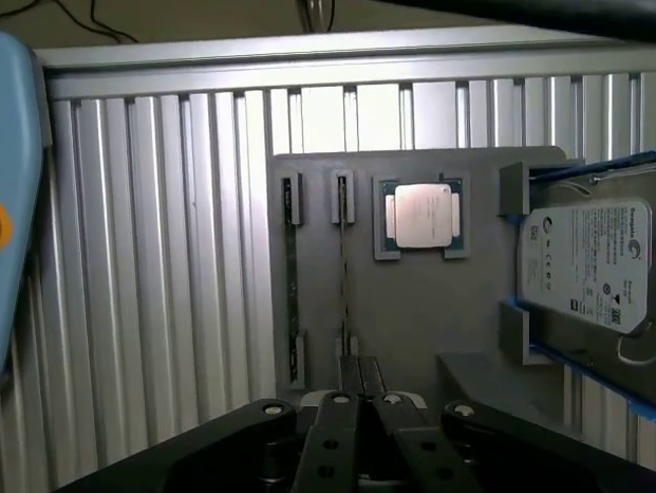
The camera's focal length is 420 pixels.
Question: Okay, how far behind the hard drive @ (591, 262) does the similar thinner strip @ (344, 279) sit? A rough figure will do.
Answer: around 0.09 m

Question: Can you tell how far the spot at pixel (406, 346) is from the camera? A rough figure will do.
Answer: around 0.30 m

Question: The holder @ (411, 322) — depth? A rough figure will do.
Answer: around 0.30 m

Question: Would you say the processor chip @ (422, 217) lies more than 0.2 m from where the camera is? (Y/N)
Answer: Y

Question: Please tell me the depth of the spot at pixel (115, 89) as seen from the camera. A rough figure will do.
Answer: around 0.30 m

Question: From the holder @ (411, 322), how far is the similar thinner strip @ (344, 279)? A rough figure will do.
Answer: around 0.06 m

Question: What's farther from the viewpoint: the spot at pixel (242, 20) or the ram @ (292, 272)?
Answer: the spot at pixel (242, 20)

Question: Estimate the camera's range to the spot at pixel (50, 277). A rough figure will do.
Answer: around 0.31 m

